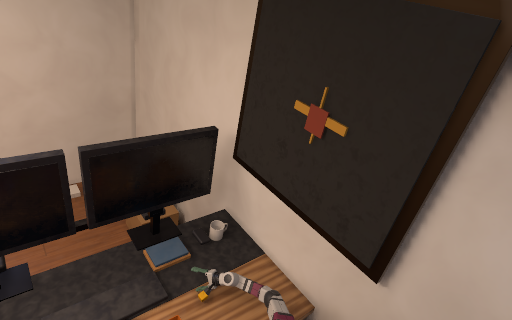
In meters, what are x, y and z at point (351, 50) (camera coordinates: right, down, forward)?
(0.353, -0.405, 1.171)

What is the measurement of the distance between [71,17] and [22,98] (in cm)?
79.6

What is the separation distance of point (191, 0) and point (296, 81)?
1.137 m

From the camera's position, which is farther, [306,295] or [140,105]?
[140,105]

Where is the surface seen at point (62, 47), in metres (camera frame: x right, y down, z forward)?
(-1.624, -0.944, 2.660)

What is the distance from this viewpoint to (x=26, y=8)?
2.394 m

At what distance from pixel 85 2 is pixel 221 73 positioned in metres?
1.537

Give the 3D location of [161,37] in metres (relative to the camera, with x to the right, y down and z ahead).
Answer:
(-0.754, -0.977, 2.528)

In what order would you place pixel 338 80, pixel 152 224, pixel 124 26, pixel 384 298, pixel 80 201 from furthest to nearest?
pixel 80 201, pixel 124 26, pixel 152 224, pixel 384 298, pixel 338 80

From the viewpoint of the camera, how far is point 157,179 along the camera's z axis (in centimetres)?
173.0

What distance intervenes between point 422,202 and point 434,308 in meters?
0.434

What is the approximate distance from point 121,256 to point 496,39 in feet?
6.178

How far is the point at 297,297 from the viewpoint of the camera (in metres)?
1.752

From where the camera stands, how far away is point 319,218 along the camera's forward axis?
1.467 meters

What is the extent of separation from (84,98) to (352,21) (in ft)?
8.780

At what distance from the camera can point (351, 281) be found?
1.481m

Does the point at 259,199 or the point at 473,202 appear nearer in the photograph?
the point at 473,202

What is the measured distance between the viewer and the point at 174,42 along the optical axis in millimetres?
2375

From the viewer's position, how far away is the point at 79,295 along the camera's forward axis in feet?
5.048

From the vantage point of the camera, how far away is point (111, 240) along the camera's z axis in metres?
2.786

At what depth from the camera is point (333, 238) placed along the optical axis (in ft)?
4.730

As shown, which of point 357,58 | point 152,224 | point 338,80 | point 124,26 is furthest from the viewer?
point 124,26

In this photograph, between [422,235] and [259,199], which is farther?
[259,199]
